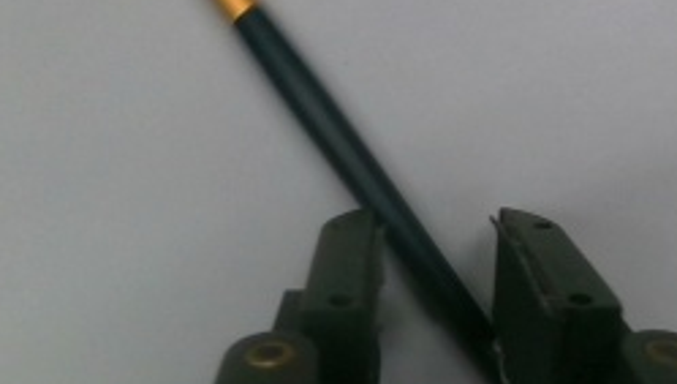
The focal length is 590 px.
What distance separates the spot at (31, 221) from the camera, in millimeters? 115
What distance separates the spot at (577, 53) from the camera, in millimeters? 111
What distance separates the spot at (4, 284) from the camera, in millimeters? 114
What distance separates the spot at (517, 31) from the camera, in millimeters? 112
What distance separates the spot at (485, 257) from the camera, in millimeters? 108
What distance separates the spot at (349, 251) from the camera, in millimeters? 81
